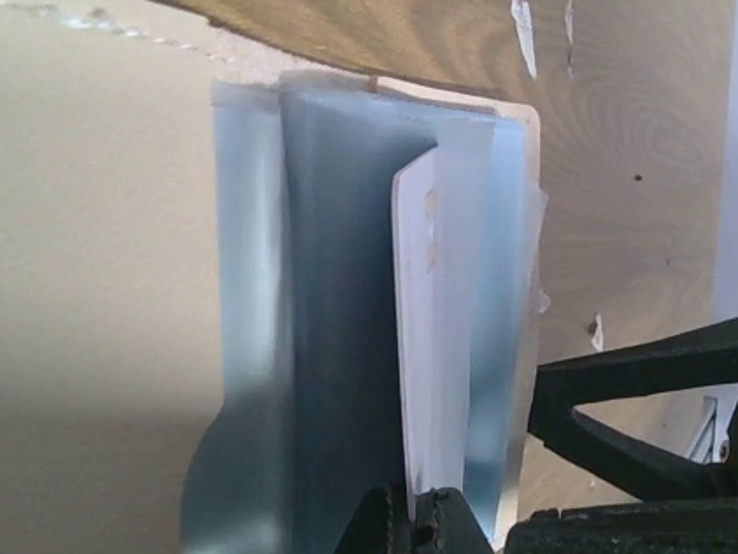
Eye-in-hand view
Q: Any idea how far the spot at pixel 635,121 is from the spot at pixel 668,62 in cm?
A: 6.8 centimetres
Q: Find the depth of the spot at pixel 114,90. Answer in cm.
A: 7.4 centimetres
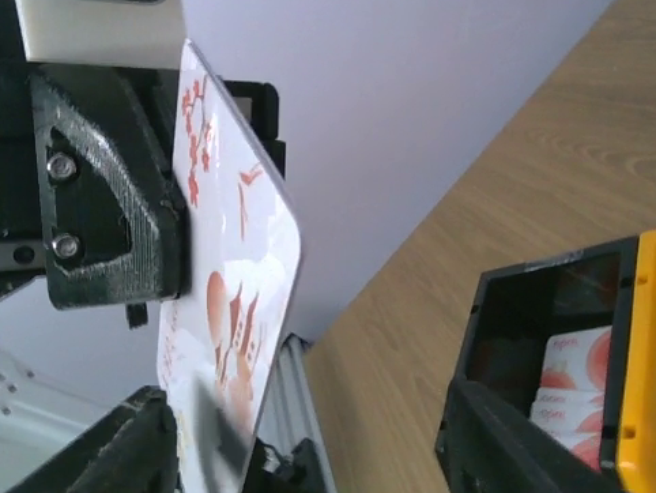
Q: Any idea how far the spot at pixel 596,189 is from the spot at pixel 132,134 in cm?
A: 47.5 centimetres
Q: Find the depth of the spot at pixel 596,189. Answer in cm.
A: 49.0 centimetres
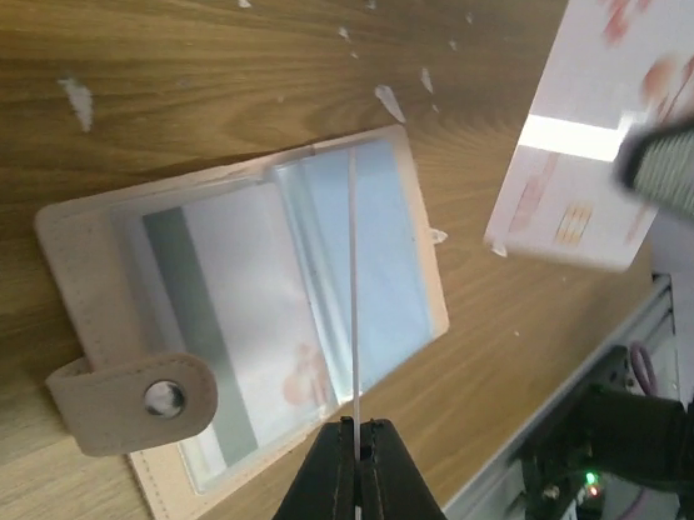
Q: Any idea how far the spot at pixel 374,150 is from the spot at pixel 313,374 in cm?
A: 9.9 centimetres
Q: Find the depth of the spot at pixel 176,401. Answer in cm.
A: 12.1 centimetres
